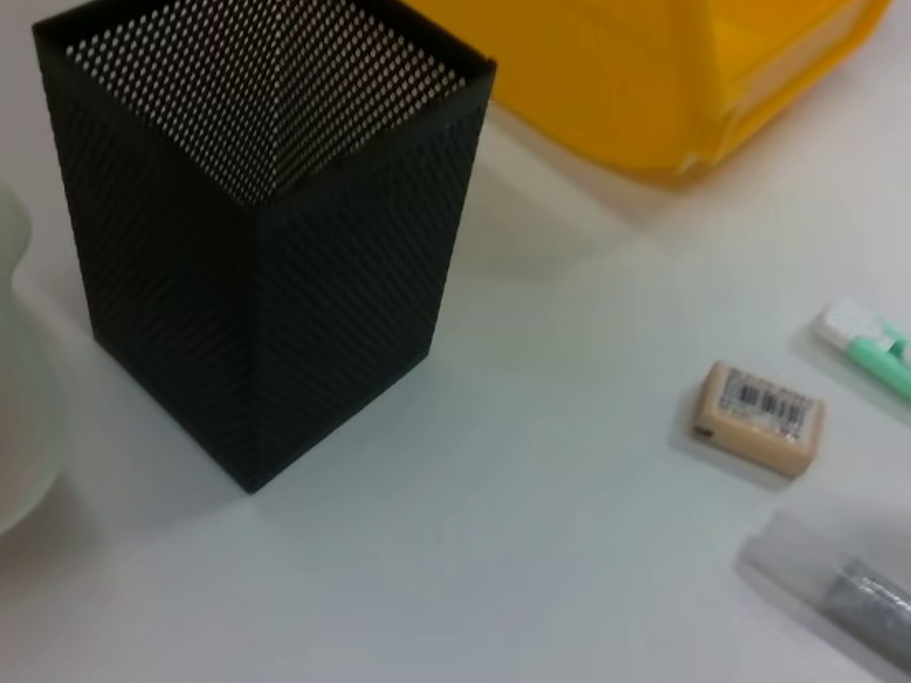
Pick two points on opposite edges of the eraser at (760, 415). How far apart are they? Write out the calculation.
Real span ~ 2.4 cm
Opposite edges: (744, 458), (773, 383)
Span in the image = sqrt((773 - 744)**2 + (458 - 383)**2) = 80 px
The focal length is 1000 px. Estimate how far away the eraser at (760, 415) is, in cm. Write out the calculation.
Distance from the camera = focal length * real span / span in the image = 1000 * 2.4 / 80 = 30.0 cm
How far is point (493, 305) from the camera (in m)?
0.319
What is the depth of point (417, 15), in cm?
23.0
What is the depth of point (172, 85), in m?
0.248
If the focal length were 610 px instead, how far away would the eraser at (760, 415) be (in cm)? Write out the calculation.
Distance from the camera = focal length * real span / span in the image = 610 * 2.4 / 80 = 18.3 cm
